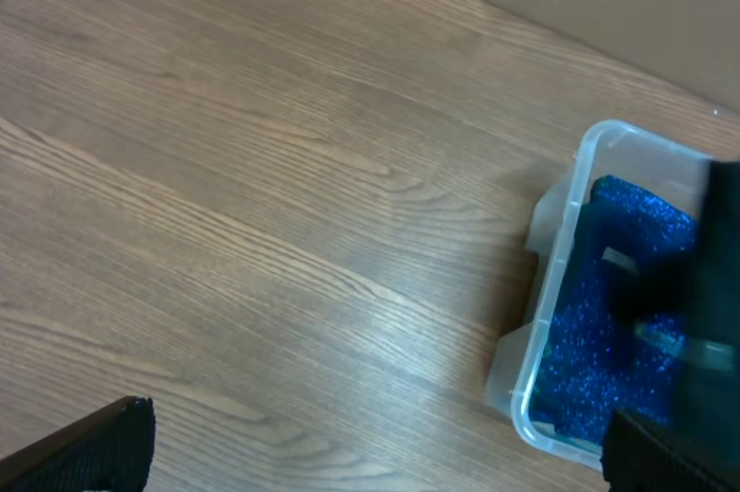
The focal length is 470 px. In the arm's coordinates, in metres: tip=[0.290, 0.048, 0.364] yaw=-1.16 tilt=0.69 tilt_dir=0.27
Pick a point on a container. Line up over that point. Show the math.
Container: at (625, 151)
Spot straight below the gripper: (329, 381)
Gap right in the image ≈ 0.254 m
Gap up in the image ≈ 0.203 m
Image right, in the arm's axes = (cos(yaw), sin(yaw)) = (cos(-1.16), sin(-1.16)) = (0.399, -0.917)
Image up, in the arm's axes = (-sin(yaw), cos(yaw)) = (0.917, 0.399)
Move = gap right * image right + gap up * image up = 0.254 * (0.399, -0.917) + 0.203 * (0.917, 0.399) = (0.287, -0.152) m
Goal = tip + move = (0.290, 0.048) + (0.287, -0.152) = (0.577, -0.104) m
Distance to move = sqrt(0.287^2 + (-0.152)^2) = 0.325 m
Lined up to begin with (within 0.02 m)? 0.325 >= 0.02, so no
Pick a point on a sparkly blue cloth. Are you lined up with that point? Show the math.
Sparkly blue cloth: at (609, 364)
Spot straight below the gripper: (329, 381)
Gap right in the image ≈ 0.215 m
Gap up in the image ≈ 0.017 m
Image right, in the arm's axes = (cos(yaw), sin(yaw)) = (cos(-1.16), sin(-1.16)) = (0.399, -0.917)
Image up, in the arm's axes = (-sin(yaw), cos(yaw)) = (0.917, 0.399)
Move = gap right * image right + gap up * image up = 0.215 * (0.399, -0.917) + 0.017 * (0.917, 0.399) = (0.101, -0.190) m
Goal = tip + move = (0.290, 0.048) + (0.101, -0.190) = (0.391, -0.142) m
Distance to move = sqrt(0.101^2 + (-0.190)^2) = 0.215 m
Lined up (within 0.02 m)? 0.215 >= 0.02, so no
